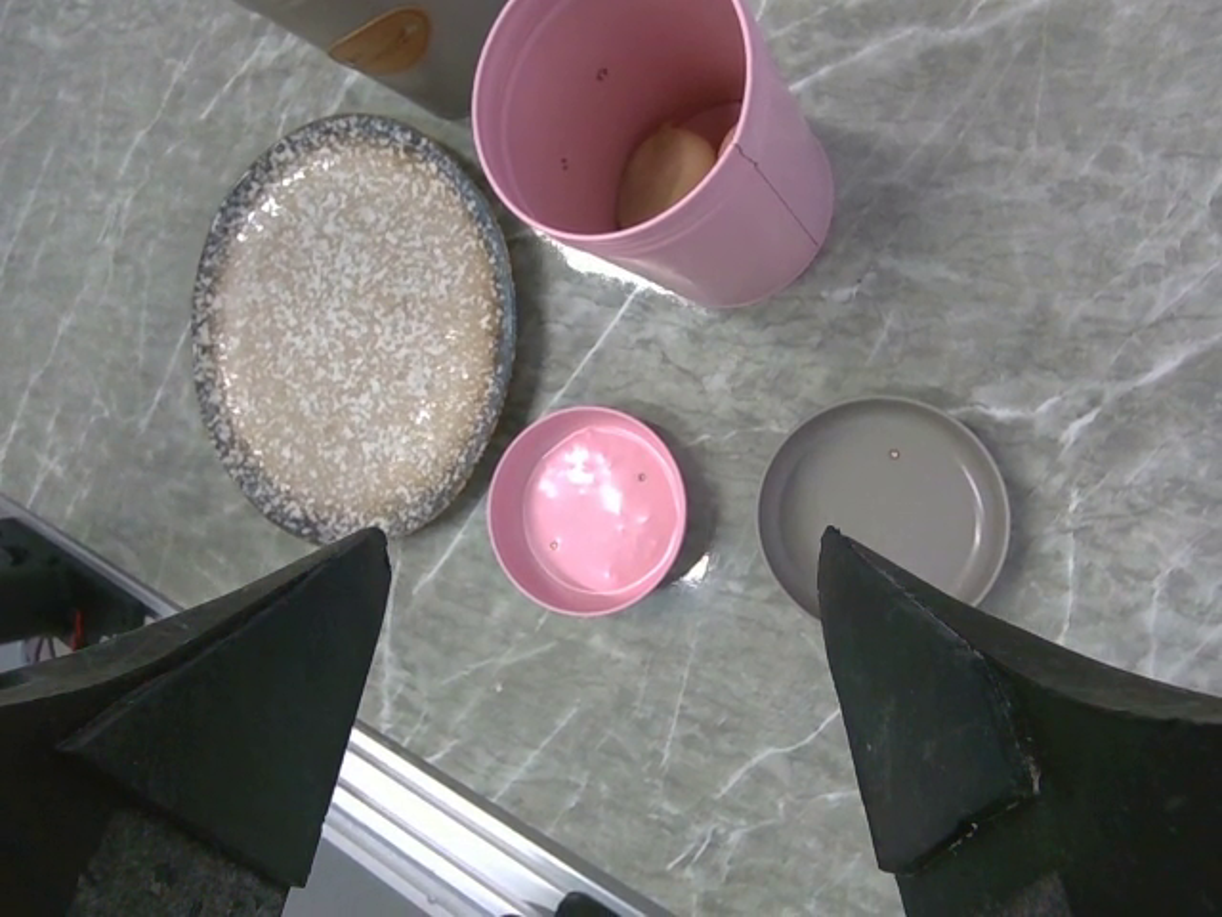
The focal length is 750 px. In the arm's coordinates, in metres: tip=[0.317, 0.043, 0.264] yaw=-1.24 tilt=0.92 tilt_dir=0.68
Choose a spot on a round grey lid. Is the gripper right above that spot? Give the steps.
Round grey lid: at (884, 469)
Spot straight below the gripper: (823, 480)
Offset right in the image ≈ 0.027 m
Offset up in the image ≈ 0.005 m
Image right, in the arm's axes = (cos(yaw), sin(yaw)) = (cos(-1.24), sin(-1.24)) = (0.325, -0.946)
Image up, in the arm's axes = (-sin(yaw), cos(yaw)) = (0.946, 0.325)
Move = offset right · image right + offset up · image up = 0.027 · (0.325, -0.946) + 0.005 · (0.946, 0.325) = (0.014, -0.024) m
New position = tip + move = (0.317, 0.043) + (0.014, -0.024) = (0.331, 0.019) m
Distance to move = √(0.014² + (-0.024)²) = 0.028 m
Lined up (within 0.02 m)? 0.028 ≥ 0.02, so no
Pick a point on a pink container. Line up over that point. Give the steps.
Pink container: at (587, 501)
Spot straight below the gripper: (823, 480)
Offset right in the image ≈ -0.130 m
Offset up in the image ≈ -0.016 m
Image right, in the arm's axes = (cos(yaw), sin(yaw)) = (cos(-1.24), sin(-1.24)) = (0.325, -0.946)
Image up, in the arm's axes = (-sin(yaw), cos(yaw)) = (0.946, 0.325)
Move = offset right · image right + offset up · image up = -0.130 · (0.325, -0.946) + (-0.016) · (0.946, 0.325) = (-0.057, 0.118) m
New position = tip + move = (0.317, 0.043) + (-0.057, 0.118) = (0.260, 0.161) m
Distance to move = √((-0.057)² + 0.118²) = 0.131 m
Lined up before moving (within 0.02 m)? 0.131 ≥ 0.02, so no
